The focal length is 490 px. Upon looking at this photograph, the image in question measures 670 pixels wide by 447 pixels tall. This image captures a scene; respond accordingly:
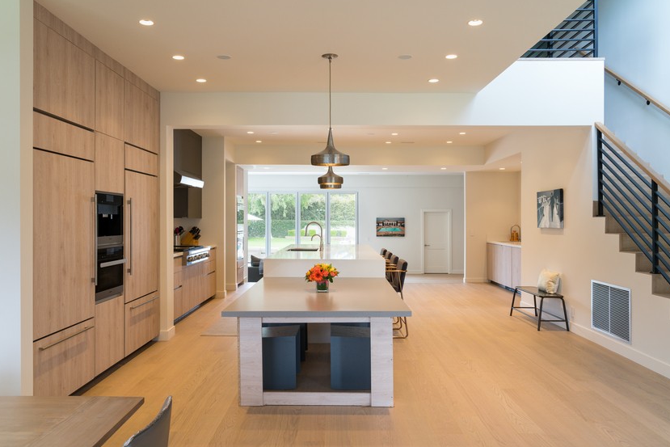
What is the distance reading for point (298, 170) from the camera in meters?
11.3

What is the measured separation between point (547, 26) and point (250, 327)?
10.0 feet

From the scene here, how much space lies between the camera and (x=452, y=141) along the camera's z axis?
886 cm

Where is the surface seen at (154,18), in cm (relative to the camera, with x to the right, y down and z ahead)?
(-126, -143, 342)

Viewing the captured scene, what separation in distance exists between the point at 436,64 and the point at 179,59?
2.28m

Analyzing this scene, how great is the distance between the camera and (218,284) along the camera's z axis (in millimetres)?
8587

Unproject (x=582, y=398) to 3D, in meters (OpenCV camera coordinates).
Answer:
(1.88, 1.33, 3.73)

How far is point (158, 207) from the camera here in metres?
5.33

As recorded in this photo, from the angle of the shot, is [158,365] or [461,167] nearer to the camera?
[158,365]

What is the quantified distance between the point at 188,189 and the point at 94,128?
3782 mm

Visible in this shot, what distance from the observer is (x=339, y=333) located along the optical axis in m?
3.69

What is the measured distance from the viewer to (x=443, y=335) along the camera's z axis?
19.2ft

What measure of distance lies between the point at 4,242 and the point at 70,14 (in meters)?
1.63

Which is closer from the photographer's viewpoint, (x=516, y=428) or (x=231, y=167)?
(x=516, y=428)

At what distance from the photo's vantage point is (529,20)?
3481 millimetres

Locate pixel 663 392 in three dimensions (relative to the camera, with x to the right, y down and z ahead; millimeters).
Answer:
(2556, 1317, 3830)

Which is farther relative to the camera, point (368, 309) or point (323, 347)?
point (323, 347)

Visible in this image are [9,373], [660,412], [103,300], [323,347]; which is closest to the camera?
[9,373]

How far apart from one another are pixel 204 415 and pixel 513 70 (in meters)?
4.58

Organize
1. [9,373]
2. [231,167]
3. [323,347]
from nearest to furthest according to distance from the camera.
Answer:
1. [9,373]
2. [323,347]
3. [231,167]

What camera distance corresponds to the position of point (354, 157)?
915 cm

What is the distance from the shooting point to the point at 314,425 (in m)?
3.24

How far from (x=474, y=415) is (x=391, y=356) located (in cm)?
69
